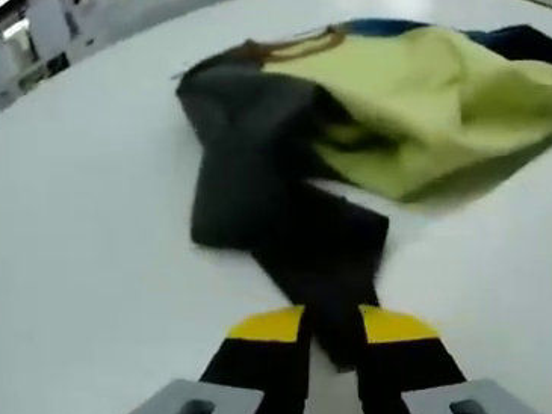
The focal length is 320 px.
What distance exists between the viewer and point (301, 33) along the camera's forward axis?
0.396m

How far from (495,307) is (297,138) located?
0.141m

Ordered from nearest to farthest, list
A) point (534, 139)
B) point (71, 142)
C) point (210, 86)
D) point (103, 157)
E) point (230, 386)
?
1. point (230, 386)
2. point (534, 139)
3. point (210, 86)
4. point (103, 157)
5. point (71, 142)

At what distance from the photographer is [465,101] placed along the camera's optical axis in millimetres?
177

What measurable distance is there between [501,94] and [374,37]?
209 mm

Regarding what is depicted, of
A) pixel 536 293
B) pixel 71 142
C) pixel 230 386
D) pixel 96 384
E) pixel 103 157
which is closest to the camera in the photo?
pixel 230 386

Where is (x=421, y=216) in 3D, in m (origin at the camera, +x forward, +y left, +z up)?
(0.152, -0.073, -0.006)

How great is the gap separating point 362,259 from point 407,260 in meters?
0.022

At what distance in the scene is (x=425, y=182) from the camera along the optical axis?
6.15 inches

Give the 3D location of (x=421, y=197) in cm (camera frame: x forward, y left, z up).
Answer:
(16.0, -7.7, 0.4)

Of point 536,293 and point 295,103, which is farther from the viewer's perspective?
point 295,103

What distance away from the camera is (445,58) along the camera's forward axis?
20.9 centimetres

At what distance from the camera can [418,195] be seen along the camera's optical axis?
0.161m

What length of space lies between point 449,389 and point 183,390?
64 millimetres

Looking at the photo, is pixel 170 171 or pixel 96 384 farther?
pixel 170 171

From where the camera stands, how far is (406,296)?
0.417 ft

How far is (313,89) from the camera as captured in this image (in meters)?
0.180

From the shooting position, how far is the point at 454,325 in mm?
115

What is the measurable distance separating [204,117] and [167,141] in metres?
0.075

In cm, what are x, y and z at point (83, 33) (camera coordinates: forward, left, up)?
(169.0, 138.9, 111.3)

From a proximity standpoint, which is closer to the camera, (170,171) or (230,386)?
(230,386)

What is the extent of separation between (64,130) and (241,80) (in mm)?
329

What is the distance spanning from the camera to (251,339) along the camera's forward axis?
0.095 metres
